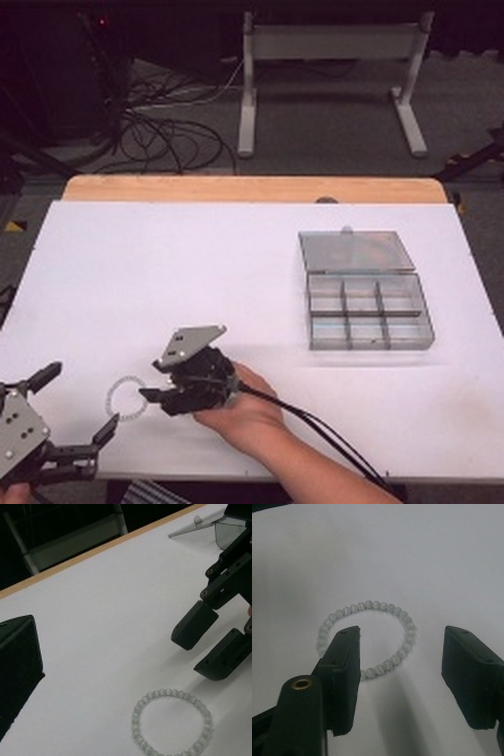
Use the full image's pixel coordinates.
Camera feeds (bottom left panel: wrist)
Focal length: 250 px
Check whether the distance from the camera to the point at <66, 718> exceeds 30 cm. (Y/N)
N
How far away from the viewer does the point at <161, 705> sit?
21.2 cm
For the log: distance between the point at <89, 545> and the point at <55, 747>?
194.7 cm
